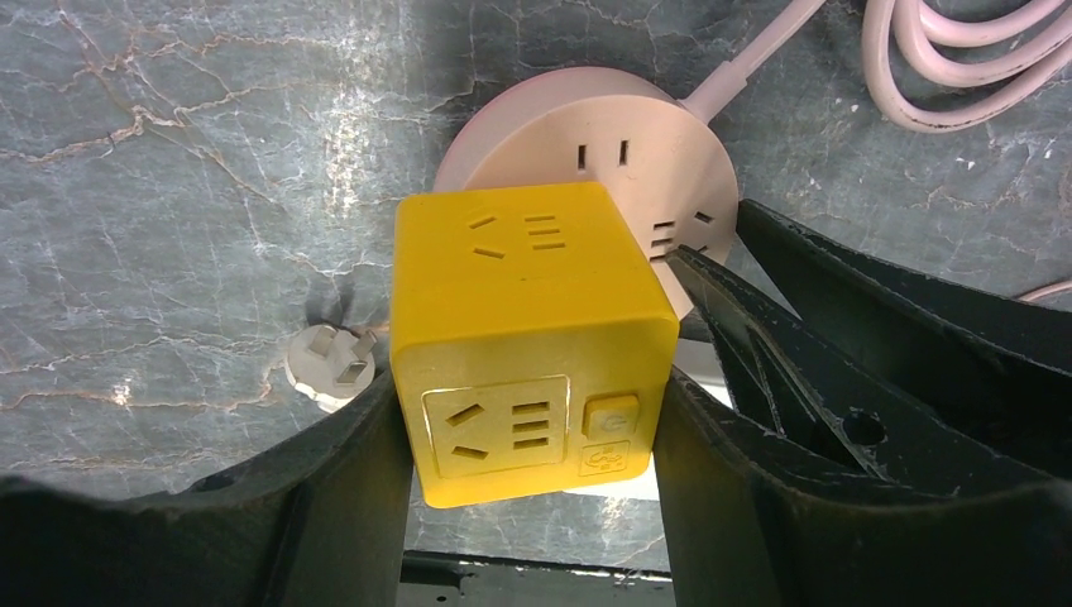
Check whether the width of the yellow cube plug is under 0.1 m. Answer: Yes.
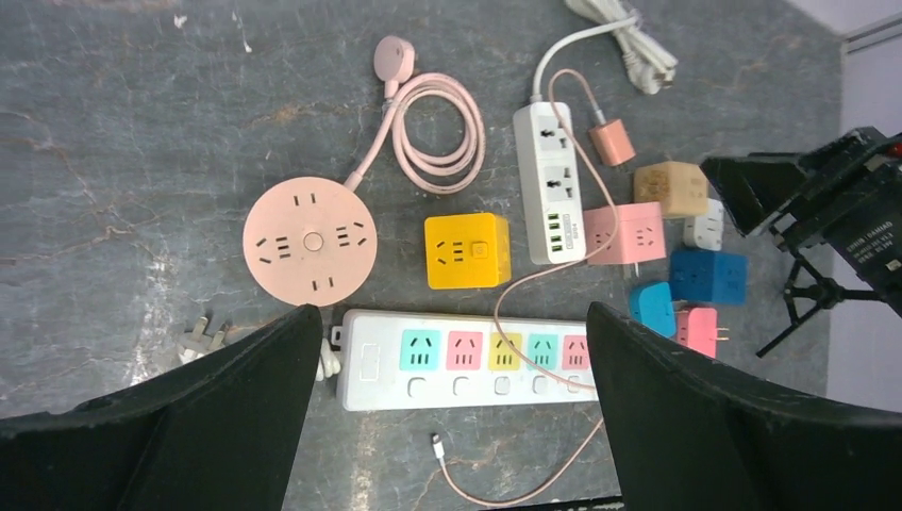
Check whether the width of the white power strip located at (546, 153) is under 0.1 m. Answer: Yes.
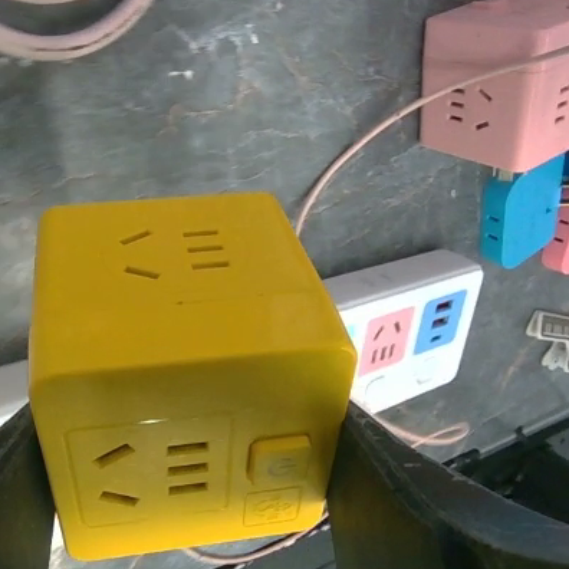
Check whether the width of the yellow cube located at (194, 358) is under 0.02 m. Answer: No.
